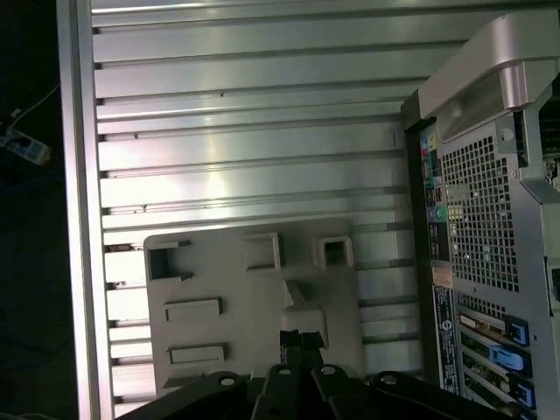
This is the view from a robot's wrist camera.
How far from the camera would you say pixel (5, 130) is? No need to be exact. 114 centimetres
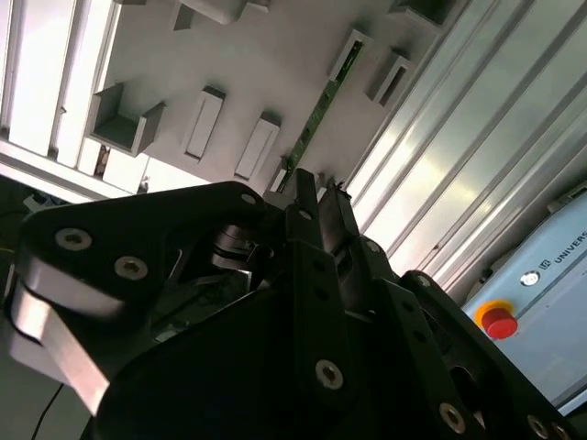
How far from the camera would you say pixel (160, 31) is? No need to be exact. 26 centimetres
